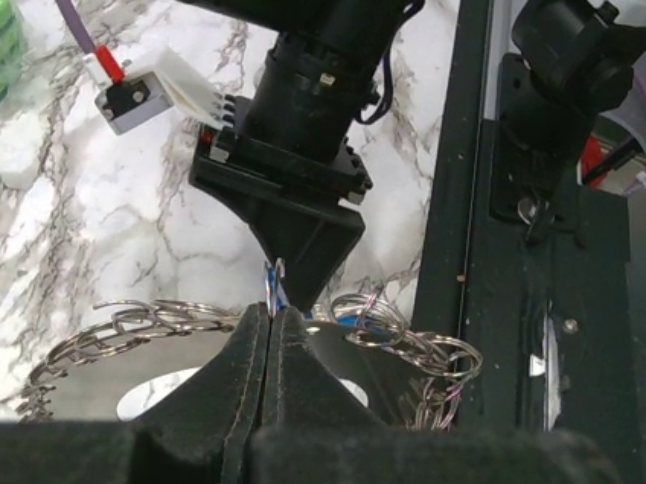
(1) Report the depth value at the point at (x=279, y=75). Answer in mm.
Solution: about 297 millimetres
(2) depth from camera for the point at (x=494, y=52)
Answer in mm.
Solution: about 598 millimetres
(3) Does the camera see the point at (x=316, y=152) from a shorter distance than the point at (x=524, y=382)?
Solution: yes
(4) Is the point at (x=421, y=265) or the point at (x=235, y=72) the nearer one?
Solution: the point at (x=421, y=265)
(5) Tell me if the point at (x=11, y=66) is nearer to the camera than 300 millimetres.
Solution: no
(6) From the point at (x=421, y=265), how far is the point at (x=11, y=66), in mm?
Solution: about 366 millimetres
